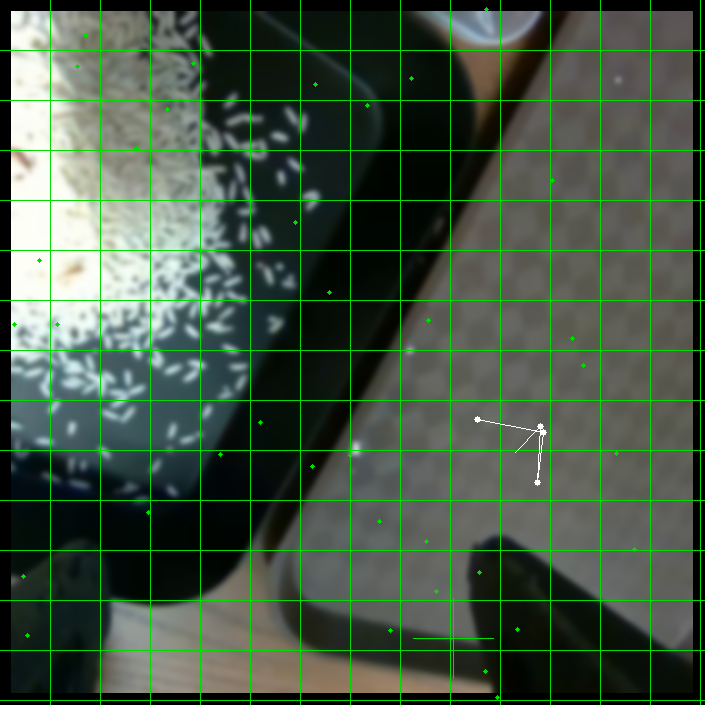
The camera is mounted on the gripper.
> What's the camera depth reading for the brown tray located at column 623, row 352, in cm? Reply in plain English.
27.2cm or so.
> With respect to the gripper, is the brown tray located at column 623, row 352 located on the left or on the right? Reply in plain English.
That's right.
